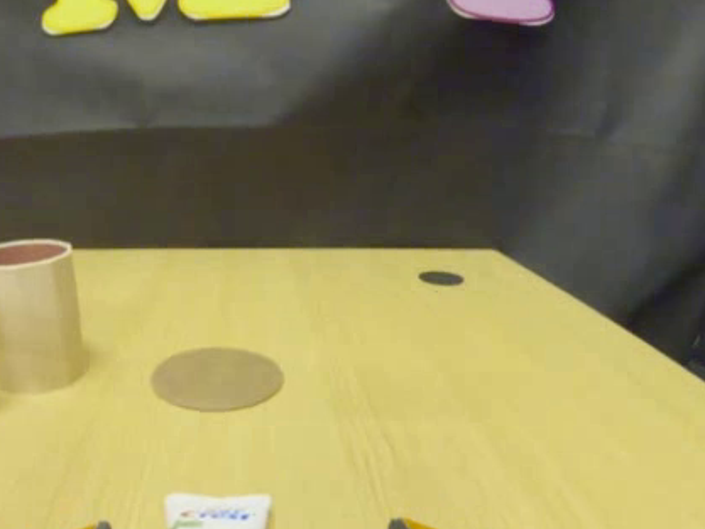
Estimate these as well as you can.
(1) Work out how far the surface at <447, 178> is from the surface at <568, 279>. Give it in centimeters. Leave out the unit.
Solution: 25.1
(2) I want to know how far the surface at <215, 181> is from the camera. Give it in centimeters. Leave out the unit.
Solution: 69.8
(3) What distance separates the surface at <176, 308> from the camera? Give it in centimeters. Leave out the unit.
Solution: 50.1
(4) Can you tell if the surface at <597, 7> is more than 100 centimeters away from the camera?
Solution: No
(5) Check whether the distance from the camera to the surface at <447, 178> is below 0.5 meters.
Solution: No
